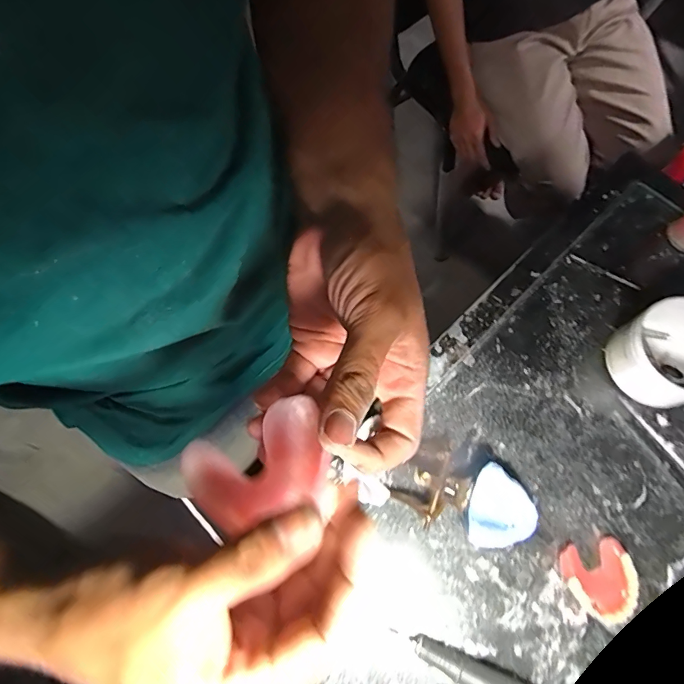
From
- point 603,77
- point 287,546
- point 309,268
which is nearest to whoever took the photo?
point 287,546

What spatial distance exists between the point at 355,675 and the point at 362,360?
31.9cm

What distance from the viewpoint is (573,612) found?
363 millimetres

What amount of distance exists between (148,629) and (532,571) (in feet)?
1.106

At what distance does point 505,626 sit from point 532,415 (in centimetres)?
18.4

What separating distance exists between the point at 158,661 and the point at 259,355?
29.4 cm

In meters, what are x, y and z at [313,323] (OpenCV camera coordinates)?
(-0.016, -0.010, 0.234)

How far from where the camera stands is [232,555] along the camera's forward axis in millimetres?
153

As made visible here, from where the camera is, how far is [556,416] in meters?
0.418

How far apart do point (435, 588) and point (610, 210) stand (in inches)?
17.63

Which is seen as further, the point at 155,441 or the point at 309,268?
the point at 155,441

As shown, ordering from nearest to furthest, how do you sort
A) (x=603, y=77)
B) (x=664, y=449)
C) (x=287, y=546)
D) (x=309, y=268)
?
(x=287, y=546)
(x=309, y=268)
(x=664, y=449)
(x=603, y=77)

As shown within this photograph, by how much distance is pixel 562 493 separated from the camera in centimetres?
39.5

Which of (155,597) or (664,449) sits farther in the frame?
(664,449)

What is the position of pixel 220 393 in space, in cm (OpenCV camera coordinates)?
(-12.1, 5.1, 42.3)

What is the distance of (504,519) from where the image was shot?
35.6cm

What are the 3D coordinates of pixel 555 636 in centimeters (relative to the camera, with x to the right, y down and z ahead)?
(17.9, 24.7, 35.8)

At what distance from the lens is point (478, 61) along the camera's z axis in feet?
3.038

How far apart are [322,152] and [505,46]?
0.889 meters

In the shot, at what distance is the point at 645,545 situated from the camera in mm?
378

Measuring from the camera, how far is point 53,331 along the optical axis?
214mm

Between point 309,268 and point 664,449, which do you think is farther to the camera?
point 664,449

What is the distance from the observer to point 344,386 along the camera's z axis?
17.7 centimetres
